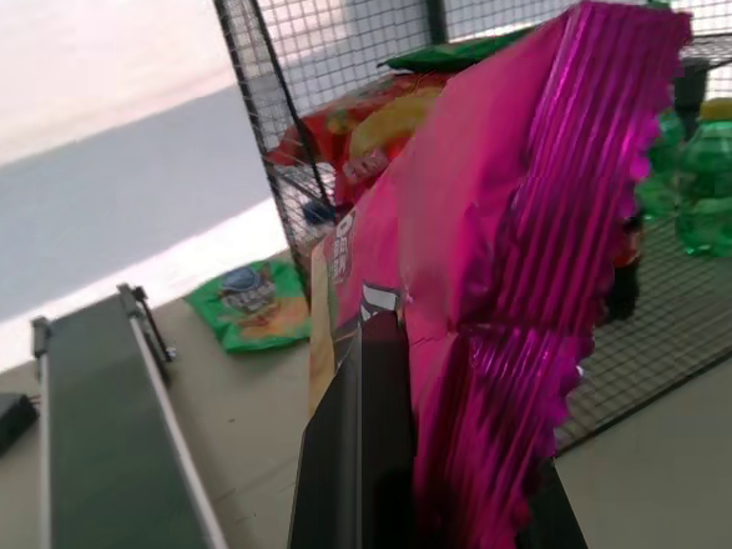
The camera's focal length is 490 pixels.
I'm trying to figure out if the surface at (268,482) or the surface at (334,199) is closer to the camera. Which? -> The surface at (334,199)
I'm trying to figure out if the surface at (147,112) or the surface at (677,162) is closer to the camera. Which? -> The surface at (677,162)
I'm trying to figure out if the surface at (470,218) or the surface at (680,325) is closer to the camera. Which? -> The surface at (470,218)
quick q: the surface at (439,367) under 0.05 m from the cam? (yes/no) -> No
Q: distance between the surface at (147,112) and the surface at (334,199) (m)? -> 0.624 m
